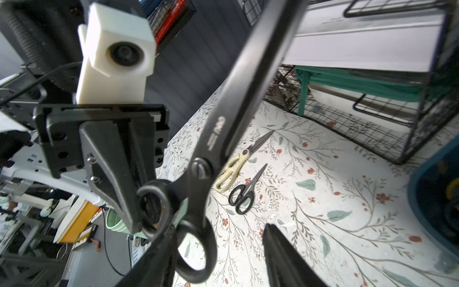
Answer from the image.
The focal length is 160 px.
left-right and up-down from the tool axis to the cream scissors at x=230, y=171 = 1.1 cm right / 15.6 cm down
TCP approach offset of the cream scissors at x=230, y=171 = 26.7 cm
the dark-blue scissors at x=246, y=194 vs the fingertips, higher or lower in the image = higher
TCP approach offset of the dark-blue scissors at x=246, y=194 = 19.8 cm
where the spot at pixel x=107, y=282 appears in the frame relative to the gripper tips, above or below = below
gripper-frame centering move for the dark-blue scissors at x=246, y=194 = 4.3 cm right / 16.1 cm down
